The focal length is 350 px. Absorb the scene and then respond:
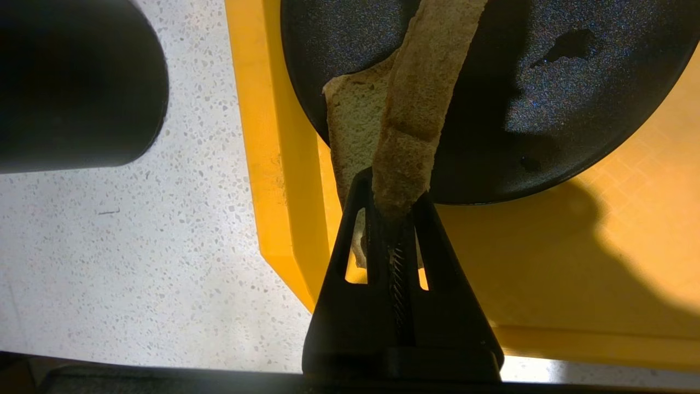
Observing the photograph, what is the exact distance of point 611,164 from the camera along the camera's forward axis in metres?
0.190

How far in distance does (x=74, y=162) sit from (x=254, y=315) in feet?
0.541

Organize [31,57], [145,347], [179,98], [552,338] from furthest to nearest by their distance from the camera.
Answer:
[145,347], [179,98], [552,338], [31,57]

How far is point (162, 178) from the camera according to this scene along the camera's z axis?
273 millimetres

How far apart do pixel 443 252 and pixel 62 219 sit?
0.357 m

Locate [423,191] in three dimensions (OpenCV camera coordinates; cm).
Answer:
(2.2, -0.2, 10.9)

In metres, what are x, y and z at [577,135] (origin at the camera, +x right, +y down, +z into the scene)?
(0.112, -0.032, 0.176)

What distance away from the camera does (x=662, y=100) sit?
6.42 inches

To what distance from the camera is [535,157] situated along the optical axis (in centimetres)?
18.3

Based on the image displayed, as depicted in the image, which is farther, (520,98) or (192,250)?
(192,250)

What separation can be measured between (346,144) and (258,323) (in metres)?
0.177

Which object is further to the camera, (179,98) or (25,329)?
(25,329)

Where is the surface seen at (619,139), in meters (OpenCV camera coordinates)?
(0.130, -0.029, 0.170)

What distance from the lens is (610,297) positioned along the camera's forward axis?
204 millimetres

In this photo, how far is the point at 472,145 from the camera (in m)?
0.192

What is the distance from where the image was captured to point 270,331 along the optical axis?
278mm

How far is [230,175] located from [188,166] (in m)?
0.036

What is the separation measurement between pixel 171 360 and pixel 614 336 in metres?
0.343

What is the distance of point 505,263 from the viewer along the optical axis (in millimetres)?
216

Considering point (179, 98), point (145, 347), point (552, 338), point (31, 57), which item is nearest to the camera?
point (31, 57)

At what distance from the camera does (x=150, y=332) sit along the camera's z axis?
315 mm

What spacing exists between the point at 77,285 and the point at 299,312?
22.3 centimetres
